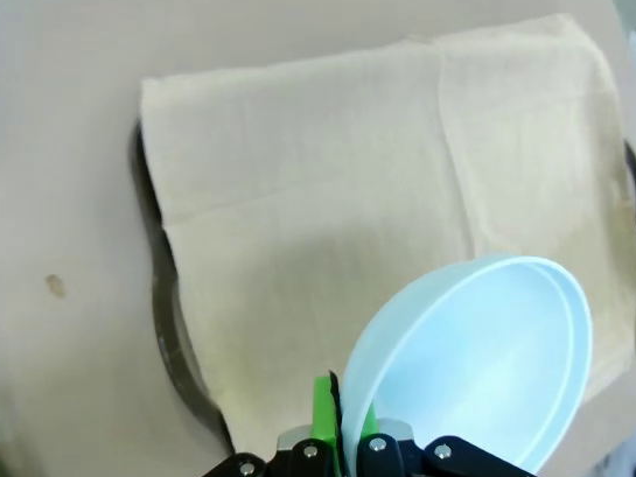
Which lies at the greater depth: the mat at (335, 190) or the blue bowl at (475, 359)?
the mat
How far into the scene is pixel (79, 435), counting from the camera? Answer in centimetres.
about 22.4 cm
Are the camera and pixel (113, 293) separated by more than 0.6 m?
no
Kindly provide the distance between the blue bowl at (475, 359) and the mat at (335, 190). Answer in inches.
about 5.9 in
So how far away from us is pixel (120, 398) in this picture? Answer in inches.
about 9.2 in
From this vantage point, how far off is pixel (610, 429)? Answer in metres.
about 0.365 m
